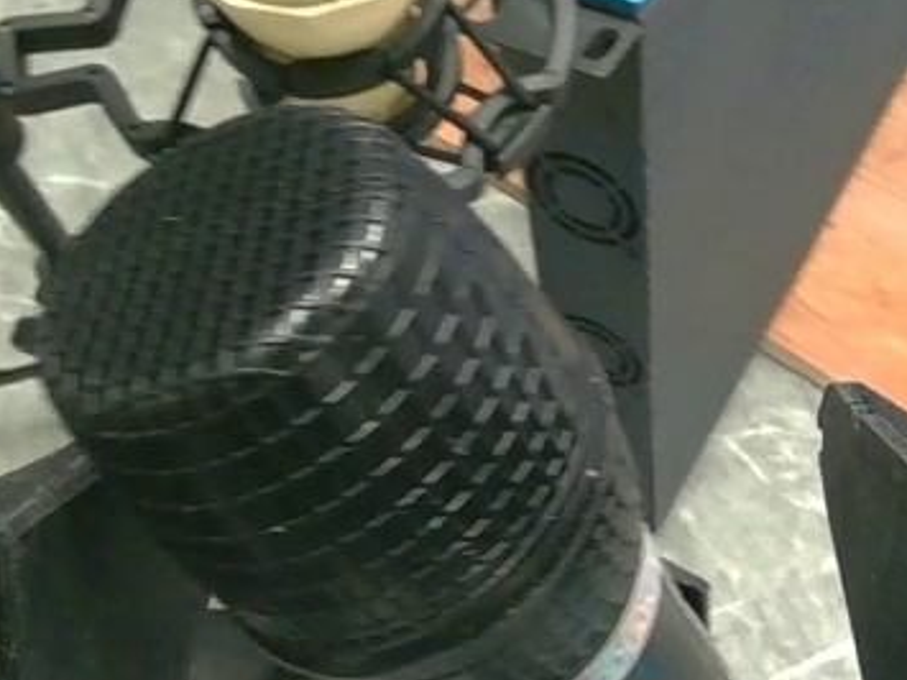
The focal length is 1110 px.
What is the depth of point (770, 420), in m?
0.56
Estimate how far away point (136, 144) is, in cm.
22.5
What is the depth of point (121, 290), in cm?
9.1
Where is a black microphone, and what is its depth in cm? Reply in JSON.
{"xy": [330, 387], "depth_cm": 8.4}
